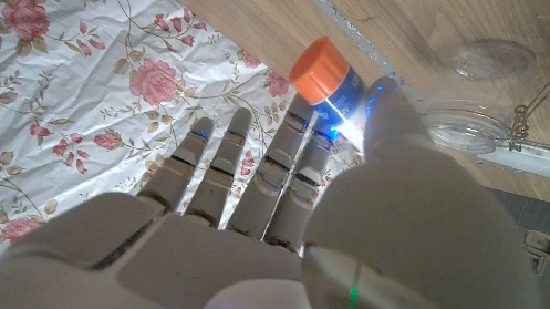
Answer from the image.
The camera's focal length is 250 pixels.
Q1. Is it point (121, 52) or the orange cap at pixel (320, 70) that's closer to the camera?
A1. The orange cap at pixel (320, 70)

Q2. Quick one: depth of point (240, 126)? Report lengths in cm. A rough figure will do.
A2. 15 cm

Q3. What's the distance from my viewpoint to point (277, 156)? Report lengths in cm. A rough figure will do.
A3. 13 cm

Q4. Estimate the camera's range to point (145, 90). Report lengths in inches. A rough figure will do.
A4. 18 in

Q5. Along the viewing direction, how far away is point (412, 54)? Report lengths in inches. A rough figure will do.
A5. 13 in

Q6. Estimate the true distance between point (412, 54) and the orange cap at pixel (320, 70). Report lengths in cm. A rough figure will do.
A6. 28 cm

